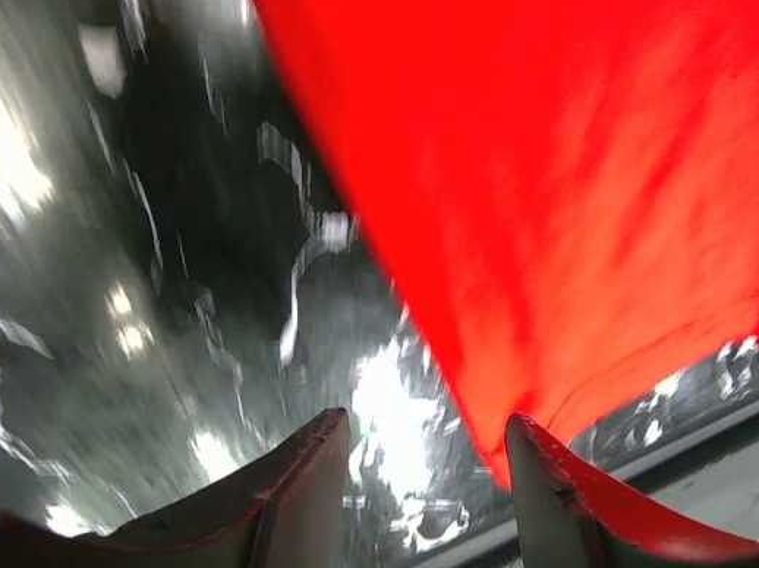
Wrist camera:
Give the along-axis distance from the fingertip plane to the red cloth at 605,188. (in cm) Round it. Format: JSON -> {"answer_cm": 6}
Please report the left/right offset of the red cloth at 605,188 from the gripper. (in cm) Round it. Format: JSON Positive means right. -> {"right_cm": 5}
